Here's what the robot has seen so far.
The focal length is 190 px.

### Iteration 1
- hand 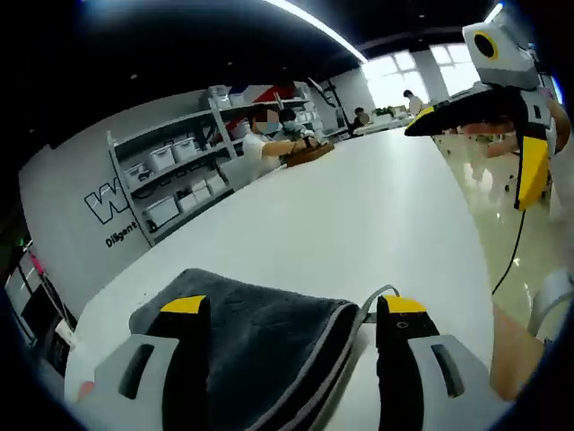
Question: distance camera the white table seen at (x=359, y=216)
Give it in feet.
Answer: 1.1

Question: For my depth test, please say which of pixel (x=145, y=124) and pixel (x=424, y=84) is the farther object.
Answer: pixel (x=424, y=84)


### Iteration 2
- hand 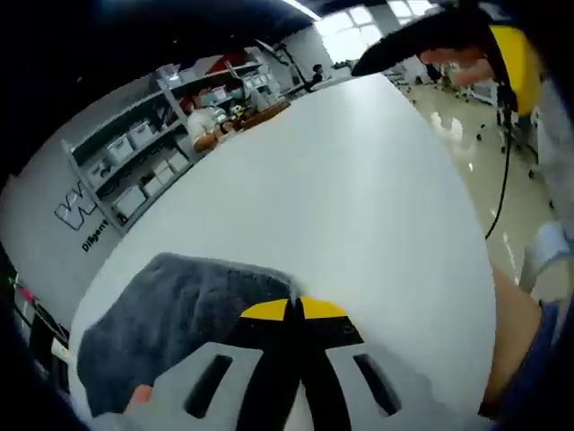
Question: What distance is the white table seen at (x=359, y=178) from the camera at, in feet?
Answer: 0.6

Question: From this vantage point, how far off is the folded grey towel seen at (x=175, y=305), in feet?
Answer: 0.5

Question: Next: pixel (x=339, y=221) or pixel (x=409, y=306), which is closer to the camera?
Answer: pixel (x=409, y=306)


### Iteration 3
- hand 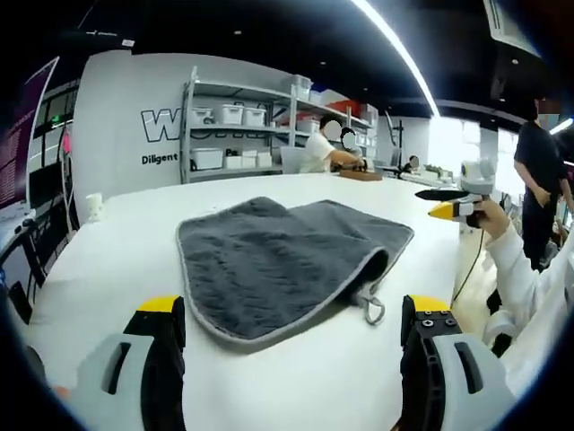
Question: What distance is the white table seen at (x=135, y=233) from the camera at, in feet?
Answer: 1.1

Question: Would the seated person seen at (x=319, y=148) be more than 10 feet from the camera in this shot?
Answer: no


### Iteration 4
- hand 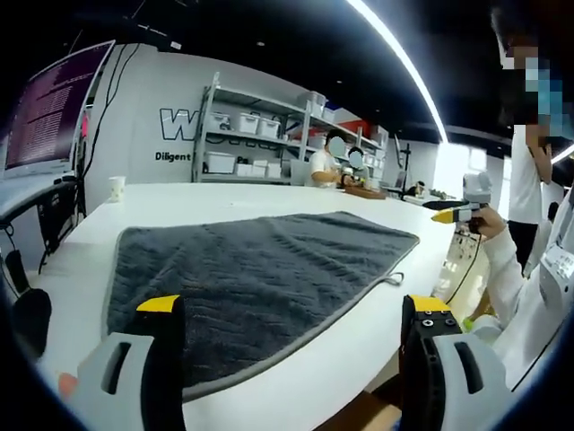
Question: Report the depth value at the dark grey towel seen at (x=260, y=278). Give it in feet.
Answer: 0.8


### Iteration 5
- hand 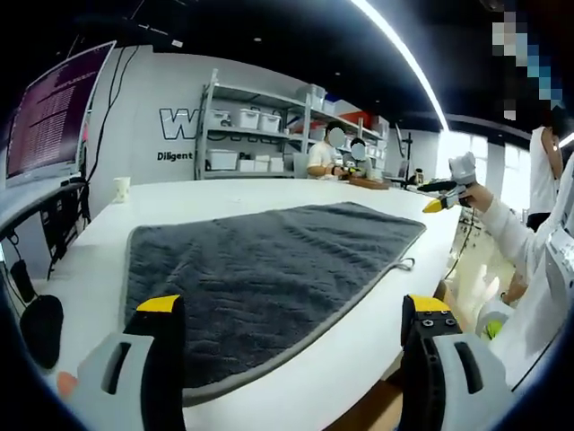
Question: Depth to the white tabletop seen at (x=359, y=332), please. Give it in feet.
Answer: 0.5

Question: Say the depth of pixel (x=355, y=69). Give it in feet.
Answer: 8.4


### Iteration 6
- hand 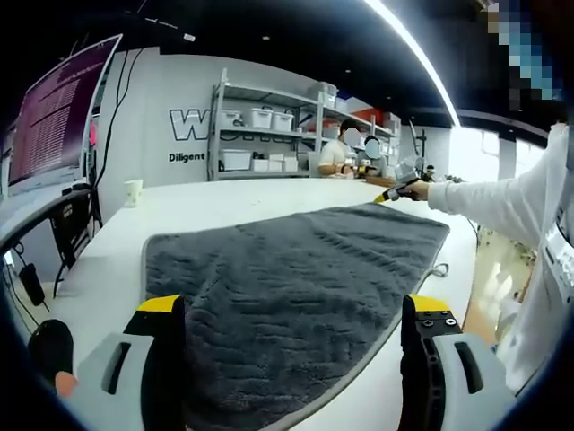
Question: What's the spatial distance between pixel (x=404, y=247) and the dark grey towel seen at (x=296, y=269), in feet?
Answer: 0.7

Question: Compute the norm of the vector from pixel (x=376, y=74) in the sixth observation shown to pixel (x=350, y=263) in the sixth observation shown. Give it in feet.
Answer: 13.0

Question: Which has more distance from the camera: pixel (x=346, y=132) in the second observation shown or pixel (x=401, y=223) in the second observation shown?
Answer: pixel (x=346, y=132) in the second observation shown

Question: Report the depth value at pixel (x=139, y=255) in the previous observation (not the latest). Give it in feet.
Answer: 0.7

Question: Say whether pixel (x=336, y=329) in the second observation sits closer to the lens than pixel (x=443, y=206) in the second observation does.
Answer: yes

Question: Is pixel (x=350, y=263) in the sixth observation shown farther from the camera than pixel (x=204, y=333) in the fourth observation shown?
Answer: yes

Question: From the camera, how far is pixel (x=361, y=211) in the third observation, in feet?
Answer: 1.9

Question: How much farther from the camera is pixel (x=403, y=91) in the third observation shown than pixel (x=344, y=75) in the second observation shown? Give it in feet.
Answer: 3.4

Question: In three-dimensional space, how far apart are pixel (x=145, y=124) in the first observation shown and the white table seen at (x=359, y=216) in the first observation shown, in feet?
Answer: 10.2

